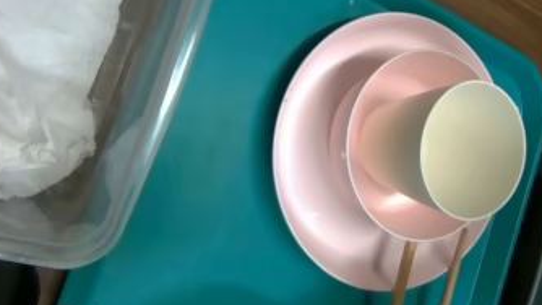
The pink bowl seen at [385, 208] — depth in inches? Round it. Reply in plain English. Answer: I'd say 13 inches.
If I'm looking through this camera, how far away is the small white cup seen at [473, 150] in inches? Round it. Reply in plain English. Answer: I'd estimate 11 inches.
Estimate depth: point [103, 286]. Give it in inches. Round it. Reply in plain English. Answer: Roughly 12 inches from the viewpoint.
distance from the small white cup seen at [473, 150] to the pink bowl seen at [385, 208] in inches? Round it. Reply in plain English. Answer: About 3 inches apart.
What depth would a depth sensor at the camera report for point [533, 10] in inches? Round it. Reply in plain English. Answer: I'd estimate 16 inches.
